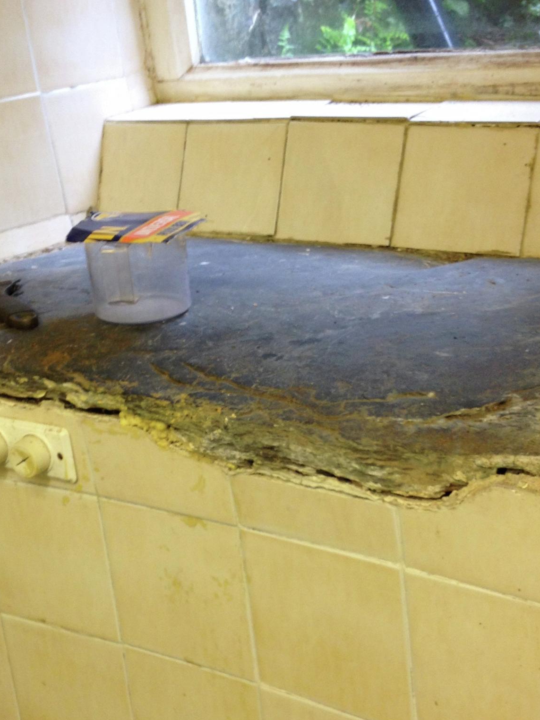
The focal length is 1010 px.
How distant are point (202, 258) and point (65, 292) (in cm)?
23

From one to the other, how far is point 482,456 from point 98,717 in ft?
2.23

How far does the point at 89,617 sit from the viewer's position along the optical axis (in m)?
1.23

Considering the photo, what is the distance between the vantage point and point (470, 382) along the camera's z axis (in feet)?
3.36

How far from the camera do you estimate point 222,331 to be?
123 cm

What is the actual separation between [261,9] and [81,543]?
994 mm

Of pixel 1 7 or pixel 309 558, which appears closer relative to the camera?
pixel 309 558

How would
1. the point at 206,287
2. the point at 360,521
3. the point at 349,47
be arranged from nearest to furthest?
the point at 360,521 < the point at 206,287 < the point at 349,47

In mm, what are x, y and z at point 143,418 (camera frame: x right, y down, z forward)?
(-135, 63, 1075)

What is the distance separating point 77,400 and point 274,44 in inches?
34.8

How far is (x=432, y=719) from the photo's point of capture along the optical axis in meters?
1.00

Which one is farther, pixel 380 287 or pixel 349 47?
pixel 349 47

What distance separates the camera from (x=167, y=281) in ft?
4.39

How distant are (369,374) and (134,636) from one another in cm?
44

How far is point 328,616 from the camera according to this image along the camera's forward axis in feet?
3.41

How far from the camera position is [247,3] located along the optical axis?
1.75m

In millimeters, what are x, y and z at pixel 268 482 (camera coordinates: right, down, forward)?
(-1, 124, 1019)

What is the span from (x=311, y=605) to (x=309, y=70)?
984 mm

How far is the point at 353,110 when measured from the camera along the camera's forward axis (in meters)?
1.60

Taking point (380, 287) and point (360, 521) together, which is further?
point (380, 287)

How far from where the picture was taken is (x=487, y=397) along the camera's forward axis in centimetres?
99

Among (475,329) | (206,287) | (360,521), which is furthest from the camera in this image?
(206,287)

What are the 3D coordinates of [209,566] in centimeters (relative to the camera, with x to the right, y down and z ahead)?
(-7, 23, 110)
